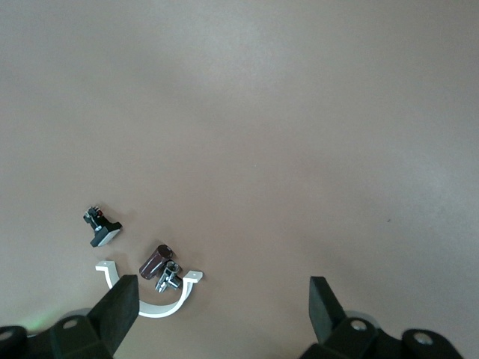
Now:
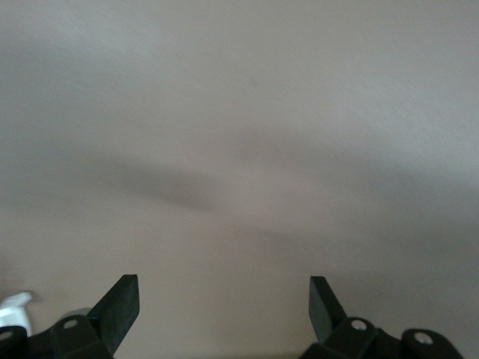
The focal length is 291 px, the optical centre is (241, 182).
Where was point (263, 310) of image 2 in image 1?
hidden
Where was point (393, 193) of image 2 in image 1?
[447, 313]
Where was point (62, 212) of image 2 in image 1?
[245, 240]
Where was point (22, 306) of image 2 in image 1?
[198, 279]
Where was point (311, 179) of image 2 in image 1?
[397, 283]
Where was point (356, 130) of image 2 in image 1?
[438, 268]
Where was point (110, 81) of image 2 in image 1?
[309, 188]
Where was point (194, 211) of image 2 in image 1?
[320, 271]
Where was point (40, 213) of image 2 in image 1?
[232, 235]
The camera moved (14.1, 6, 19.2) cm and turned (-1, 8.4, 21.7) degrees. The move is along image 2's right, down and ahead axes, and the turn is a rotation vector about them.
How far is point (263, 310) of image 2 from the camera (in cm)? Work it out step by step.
Match in image 1: hidden, so can't triangulate
Depth ≈ 30.8 cm
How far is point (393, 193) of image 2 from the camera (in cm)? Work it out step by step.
Match in image 1: (447, 313)
Lens distortion: small
Without the rotation = (447, 313) rotated by (1, -8.4, -21.7) degrees = (417, 226)
Parallax in y = 226 − 193 = 33 px
Pixels from centre = 226 − 182 = 44 px
Depth = (focal length × move down − pixels from centre × move ahead) ÷ parallax = (291 × 6 − 44 × 19.2) ÷ 33 = (1746 − 844.8) ÷ 33 = 901.2 ÷ 33 = 27.3 cm
